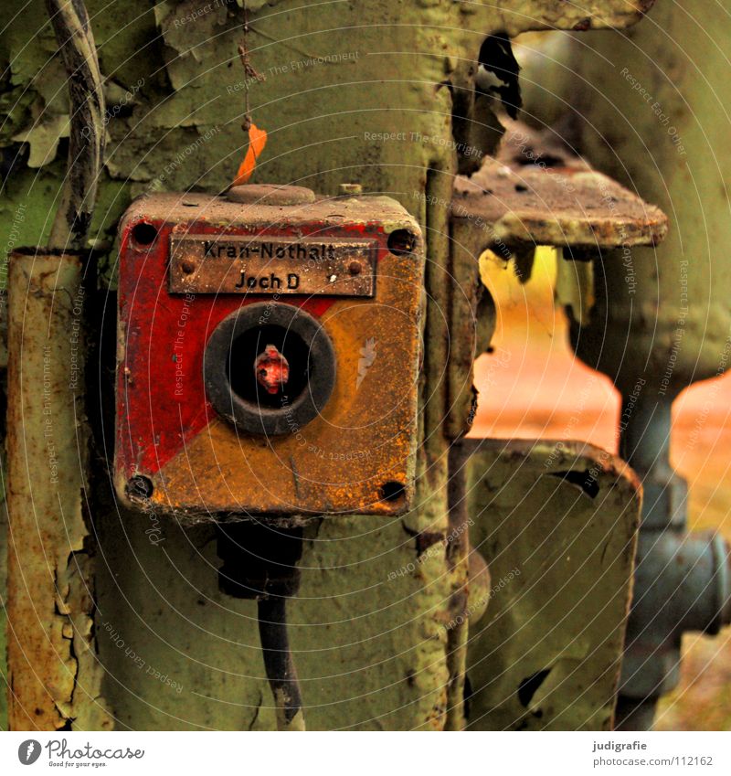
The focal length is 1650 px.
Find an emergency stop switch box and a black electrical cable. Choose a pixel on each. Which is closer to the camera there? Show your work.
Emergency stop switch box: at (269, 353), depth ≈ 54.7 cm
Black electrical cable: at (280, 663), depth ≈ 62.4 cm
Compare the depths: 54.7 < 62.4
Closer: emergency stop switch box
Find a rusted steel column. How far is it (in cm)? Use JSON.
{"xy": [47, 503], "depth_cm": 59.8}
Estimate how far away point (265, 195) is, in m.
0.57
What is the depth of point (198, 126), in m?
0.61
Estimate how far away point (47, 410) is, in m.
0.59
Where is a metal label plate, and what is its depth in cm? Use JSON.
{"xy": [271, 266], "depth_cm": 54.8}
